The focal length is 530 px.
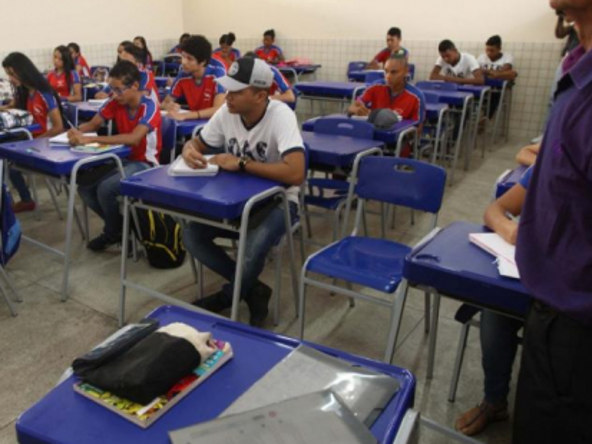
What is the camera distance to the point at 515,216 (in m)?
1.82

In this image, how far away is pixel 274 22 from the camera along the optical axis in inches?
356

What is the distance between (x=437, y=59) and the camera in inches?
305

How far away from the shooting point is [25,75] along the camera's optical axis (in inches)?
156

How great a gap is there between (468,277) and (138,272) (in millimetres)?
2321

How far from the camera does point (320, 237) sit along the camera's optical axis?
155 inches

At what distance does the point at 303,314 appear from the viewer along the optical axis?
7.91 feet

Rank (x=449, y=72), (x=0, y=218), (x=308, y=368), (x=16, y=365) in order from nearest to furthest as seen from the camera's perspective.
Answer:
(x=308, y=368)
(x=16, y=365)
(x=0, y=218)
(x=449, y=72)

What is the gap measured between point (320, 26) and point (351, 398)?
328 inches

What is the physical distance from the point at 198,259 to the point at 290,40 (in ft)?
22.7

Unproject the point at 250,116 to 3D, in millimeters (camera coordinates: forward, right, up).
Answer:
(2722, -251, 537)

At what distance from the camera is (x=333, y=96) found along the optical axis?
6.23 metres

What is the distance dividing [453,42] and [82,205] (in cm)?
587

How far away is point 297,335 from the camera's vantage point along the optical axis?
2.66 m

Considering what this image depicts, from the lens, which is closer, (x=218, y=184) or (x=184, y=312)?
(x=184, y=312)

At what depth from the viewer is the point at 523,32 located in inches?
288

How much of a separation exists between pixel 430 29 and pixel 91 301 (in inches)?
259

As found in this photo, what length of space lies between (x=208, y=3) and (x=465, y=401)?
8880 millimetres

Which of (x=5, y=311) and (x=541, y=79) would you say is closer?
(x=5, y=311)

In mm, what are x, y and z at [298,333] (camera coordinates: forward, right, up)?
(2660, -3, -554)

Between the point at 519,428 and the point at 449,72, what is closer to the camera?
the point at 519,428

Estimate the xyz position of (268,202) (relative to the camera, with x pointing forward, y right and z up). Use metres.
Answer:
(2.61, -0.15, 0.09)

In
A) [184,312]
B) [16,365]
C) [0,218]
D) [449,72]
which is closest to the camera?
[184,312]
